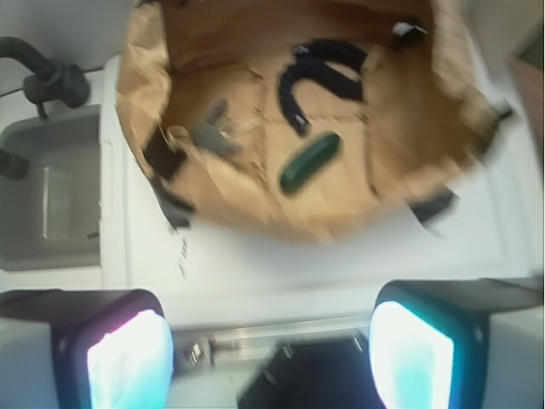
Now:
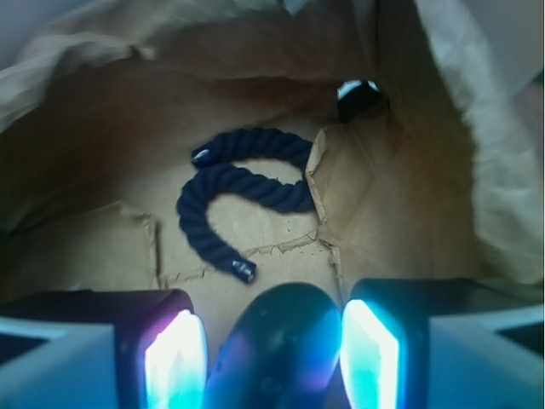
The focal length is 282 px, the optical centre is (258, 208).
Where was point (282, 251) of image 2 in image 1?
[335, 118]
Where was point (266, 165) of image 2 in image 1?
[339, 66]
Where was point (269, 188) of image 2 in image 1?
[338, 80]
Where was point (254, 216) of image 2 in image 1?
[323, 96]
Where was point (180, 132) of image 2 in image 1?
[290, 32]
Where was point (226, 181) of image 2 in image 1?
[311, 70]
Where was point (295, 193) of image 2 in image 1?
[354, 87]
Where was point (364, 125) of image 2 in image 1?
[408, 53]
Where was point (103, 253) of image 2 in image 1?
[228, 96]
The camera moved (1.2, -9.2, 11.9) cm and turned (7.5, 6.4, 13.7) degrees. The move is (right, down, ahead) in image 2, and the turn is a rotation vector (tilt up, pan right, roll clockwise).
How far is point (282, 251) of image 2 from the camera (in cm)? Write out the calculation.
In image 1: (335, 118)
Lens distortion: small
Corrected for the turn = (335, 118) rotated by (-7.5, -6.4, -13.7) degrees = (282, 147)
Shift in y = 147 − 251 = -104 px
Pixels from centre = 147 − 208 = -61 px
Depth = (focal length × move down − pixels from centre × move ahead) ÷ shift = (282 × (-9.2) − (-61) × 11.9) ÷ (-104) = (-2594.4 − (-725.9)) ÷ (-104) = -1868.5 ÷ (-104) = 18.0 cm
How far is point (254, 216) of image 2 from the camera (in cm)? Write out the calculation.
In image 1: (323, 96)
Lens distortion: small
Corrected for the turn = (323, 96) rotated by (-7.5, -6.4, -13.7) degrees = (266, 130)
Shift in y = 130 − 216 = -86 px
Pixels from centre = 130 − 208 = -78 px
Depth = (focal length × move down − pixels from centre × move ahead) ÷ shift = (282 × (-9.2) − (-78) × 11.9) ÷ (-86) = (-2594.4 − (-928.2)) ÷ (-86) = -1666.2 ÷ (-86) = 19.4 cm
